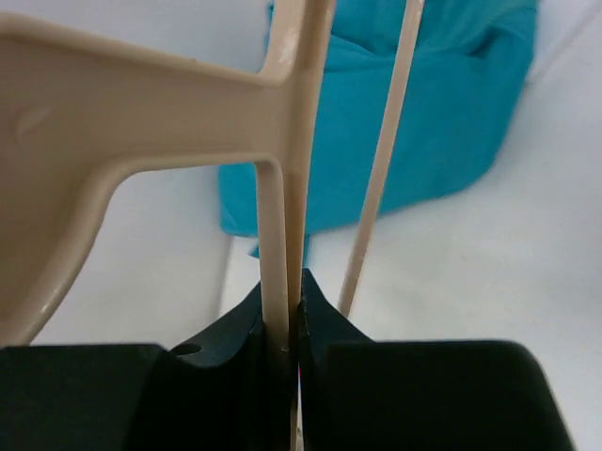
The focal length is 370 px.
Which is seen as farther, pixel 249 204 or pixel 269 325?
pixel 249 204

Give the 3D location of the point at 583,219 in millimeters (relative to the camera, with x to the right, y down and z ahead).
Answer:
(191, -6, 250)

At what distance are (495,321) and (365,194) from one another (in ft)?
0.50

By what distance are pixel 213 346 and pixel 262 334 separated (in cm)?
1.4

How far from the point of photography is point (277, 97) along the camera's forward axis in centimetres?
9.0

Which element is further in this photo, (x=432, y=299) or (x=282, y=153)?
(x=432, y=299)

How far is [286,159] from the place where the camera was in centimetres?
9.8

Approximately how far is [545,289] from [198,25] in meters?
0.46

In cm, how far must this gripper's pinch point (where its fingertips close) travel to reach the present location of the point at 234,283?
41.2

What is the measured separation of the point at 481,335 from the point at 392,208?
12.8 centimetres

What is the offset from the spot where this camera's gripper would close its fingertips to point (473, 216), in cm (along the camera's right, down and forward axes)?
(14.5, -2.9, 15.4)

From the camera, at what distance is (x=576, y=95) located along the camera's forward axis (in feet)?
0.84

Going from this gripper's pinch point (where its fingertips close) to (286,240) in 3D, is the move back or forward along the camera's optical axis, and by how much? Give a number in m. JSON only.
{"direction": "back", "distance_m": 0.048}

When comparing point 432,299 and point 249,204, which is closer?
point 432,299

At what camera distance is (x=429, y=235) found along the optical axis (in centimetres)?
33.0

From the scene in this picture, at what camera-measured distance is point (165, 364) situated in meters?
0.03

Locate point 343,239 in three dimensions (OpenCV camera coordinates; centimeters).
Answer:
(4.4, 1.2, 39.9)

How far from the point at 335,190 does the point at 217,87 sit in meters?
0.30

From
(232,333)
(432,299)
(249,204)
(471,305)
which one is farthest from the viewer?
(249,204)

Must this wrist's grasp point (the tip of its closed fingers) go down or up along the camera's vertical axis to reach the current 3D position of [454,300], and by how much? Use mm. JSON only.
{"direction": "down", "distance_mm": 41}

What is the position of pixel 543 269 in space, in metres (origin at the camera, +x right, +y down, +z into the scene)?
(0.173, 0.030, 0.265)

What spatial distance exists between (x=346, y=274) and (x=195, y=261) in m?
0.25

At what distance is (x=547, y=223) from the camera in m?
0.27

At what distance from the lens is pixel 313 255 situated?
431 mm

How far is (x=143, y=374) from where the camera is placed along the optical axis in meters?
0.03

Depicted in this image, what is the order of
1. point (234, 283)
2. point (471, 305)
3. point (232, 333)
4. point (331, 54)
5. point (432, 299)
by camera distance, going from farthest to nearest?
point (234, 283) → point (331, 54) → point (432, 299) → point (471, 305) → point (232, 333)

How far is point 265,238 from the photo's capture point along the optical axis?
95mm
